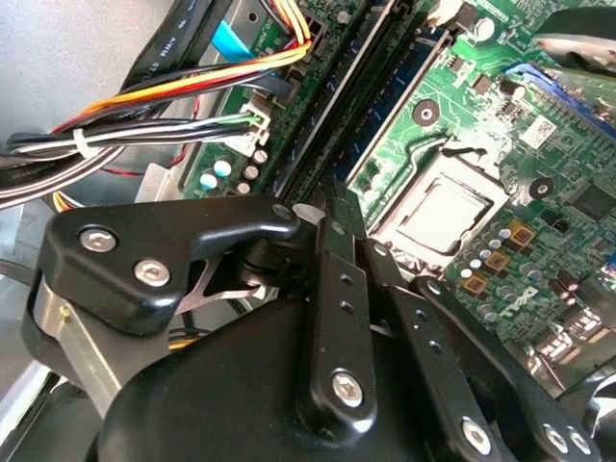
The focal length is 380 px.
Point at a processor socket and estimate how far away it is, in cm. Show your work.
Location: (454, 199)
Endpoints: (403, 250), (480, 170)
Size in the image = sqrt((480 - 403)^2 + (250 - 170)^2) = 111 px
Real size ≈ 5.5 cm
Distance from the camera = focal length * real size / size in the image = 380 * 5.5 / 111 = 18.8 cm
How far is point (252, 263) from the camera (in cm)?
11.2
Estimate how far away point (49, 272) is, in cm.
6.9
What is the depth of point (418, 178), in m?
0.18
